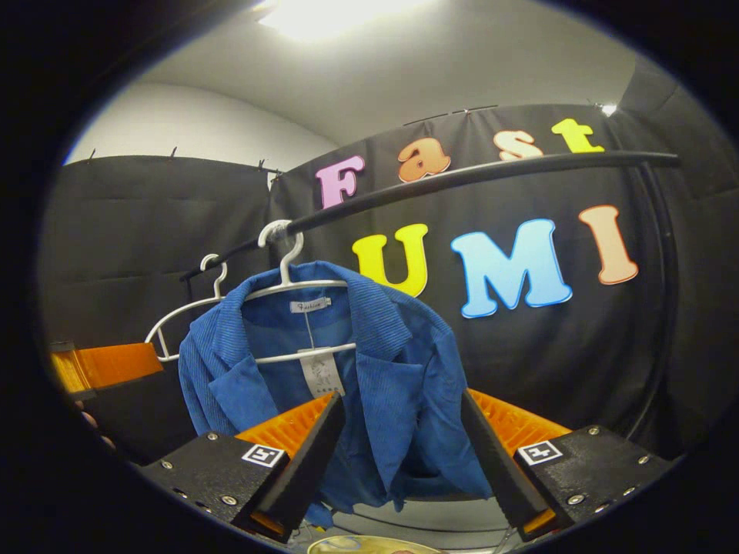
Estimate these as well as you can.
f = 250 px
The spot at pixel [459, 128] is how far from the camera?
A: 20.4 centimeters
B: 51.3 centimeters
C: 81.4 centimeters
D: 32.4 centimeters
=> C
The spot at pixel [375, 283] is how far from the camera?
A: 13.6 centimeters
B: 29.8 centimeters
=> B
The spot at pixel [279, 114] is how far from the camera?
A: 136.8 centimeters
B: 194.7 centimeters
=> B
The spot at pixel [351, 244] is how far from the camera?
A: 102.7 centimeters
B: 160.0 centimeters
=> A
